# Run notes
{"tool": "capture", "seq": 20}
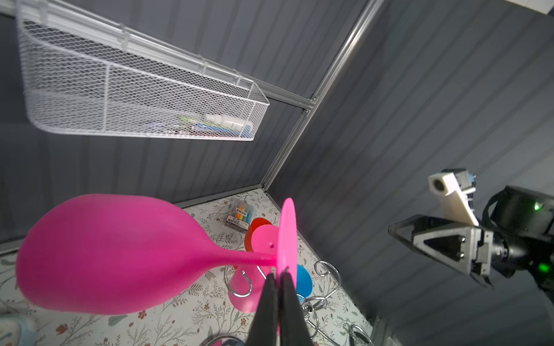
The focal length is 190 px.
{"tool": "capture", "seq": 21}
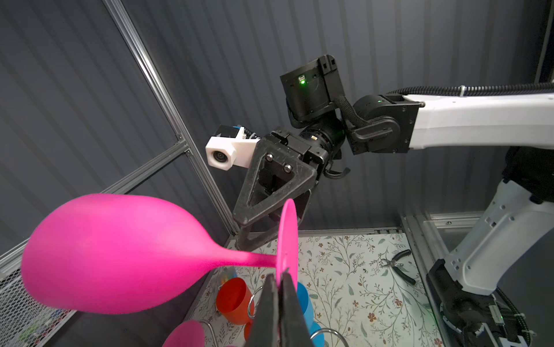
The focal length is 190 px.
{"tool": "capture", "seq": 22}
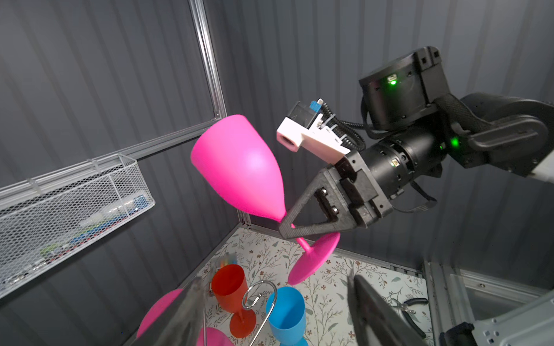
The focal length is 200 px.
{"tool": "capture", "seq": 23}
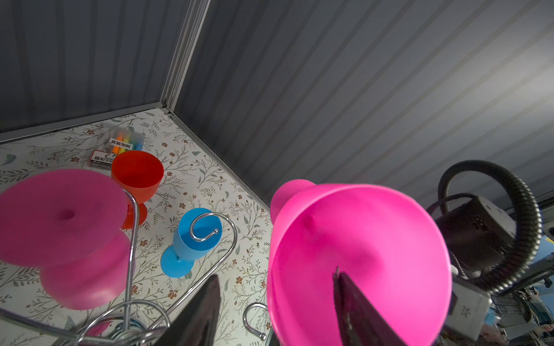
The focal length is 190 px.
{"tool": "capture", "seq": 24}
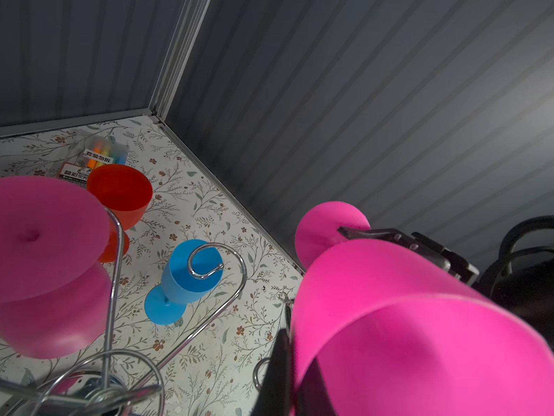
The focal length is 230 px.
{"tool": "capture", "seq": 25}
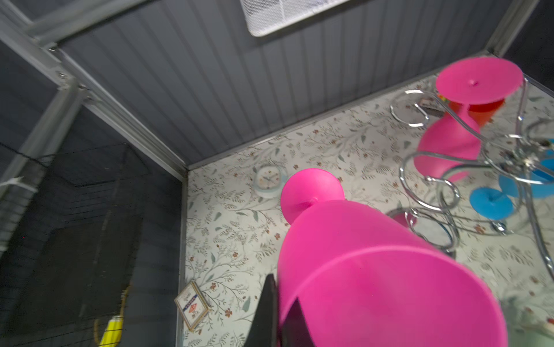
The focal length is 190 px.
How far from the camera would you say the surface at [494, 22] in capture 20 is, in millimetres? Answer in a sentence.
The picture puts the surface at [494, 22] in capture 20 at a depth of 515 mm.
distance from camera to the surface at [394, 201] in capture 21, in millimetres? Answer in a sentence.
From the look of it, the surface at [394, 201] in capture 21 is 683 mm from the camera.
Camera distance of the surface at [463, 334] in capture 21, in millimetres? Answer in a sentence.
The camera sees the surface at [463, 334] in capture 21 at a depth of 364 mm.
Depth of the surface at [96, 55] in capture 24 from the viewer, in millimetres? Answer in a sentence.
The surface at [96, 55] in capture 24 sits 525 mm from the camera.
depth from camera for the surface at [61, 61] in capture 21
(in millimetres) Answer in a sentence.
The surface at [61, 61] in capture 21 has a depth from the camera of 465 mm.
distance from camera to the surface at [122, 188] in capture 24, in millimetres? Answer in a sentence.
From where the picture was taken, the surface at [122, 188] in capture 24 is about 414 mm away.
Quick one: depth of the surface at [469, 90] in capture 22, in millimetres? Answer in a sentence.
The surface at [469, 90] in capture 22 sits 438 mm from the camera.
